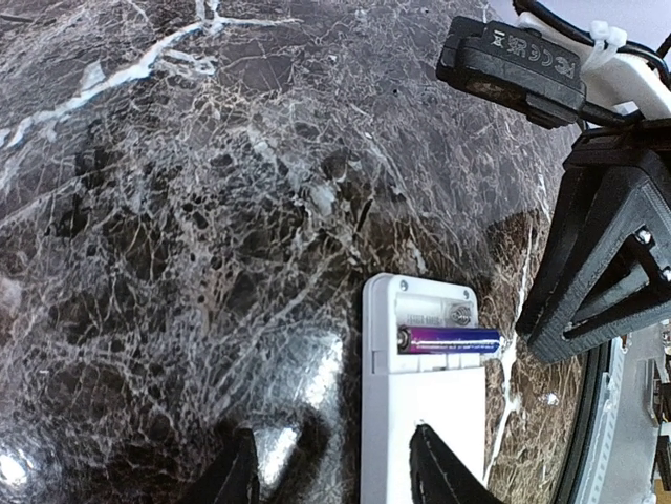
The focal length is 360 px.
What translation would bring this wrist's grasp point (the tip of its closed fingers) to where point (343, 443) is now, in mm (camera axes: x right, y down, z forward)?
(3, 11, 20)

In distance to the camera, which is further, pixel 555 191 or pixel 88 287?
pixel 555 191

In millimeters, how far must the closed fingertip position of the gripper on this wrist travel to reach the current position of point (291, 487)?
26

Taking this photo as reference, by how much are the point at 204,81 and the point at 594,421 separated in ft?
1.20

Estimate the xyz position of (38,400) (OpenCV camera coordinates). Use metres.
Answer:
(-0.076, 0.039, 0.068)

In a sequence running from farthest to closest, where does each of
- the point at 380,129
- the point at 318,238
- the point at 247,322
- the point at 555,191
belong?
the point at 555,191 > the point at 380,129 > the point at 318,238 > the point at 247,322

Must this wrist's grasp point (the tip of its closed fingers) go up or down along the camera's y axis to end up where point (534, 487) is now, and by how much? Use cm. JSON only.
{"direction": "down", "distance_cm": 9.2}

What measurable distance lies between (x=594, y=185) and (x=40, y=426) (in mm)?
208

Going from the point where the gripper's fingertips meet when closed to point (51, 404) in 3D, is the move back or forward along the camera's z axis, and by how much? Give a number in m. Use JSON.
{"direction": "back", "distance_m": 0.022}

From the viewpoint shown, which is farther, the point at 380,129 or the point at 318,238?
the point at 380,129

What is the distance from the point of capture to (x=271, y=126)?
0.13 meters

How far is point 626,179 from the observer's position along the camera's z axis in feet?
0.30

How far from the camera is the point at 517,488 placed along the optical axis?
0.513 feet

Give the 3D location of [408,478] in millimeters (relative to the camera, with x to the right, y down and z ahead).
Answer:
(27, 74, 101)

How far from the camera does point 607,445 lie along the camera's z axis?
0.780 ft

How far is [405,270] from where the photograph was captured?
0.14m

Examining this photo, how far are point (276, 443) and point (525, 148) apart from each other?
27.5 cm

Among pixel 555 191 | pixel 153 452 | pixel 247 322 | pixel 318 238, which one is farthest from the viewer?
pixel 555 191

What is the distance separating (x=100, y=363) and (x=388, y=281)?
94 millimetres

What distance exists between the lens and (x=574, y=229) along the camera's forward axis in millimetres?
122

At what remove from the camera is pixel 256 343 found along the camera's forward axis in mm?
106

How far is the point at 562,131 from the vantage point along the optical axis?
0.34 m

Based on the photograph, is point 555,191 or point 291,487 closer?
point 291,487

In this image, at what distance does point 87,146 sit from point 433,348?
0.441ft

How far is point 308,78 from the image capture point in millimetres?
145

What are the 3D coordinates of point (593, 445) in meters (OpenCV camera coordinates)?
(0.231, 0.165, 0.219)

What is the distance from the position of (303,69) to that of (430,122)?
0.259 feet
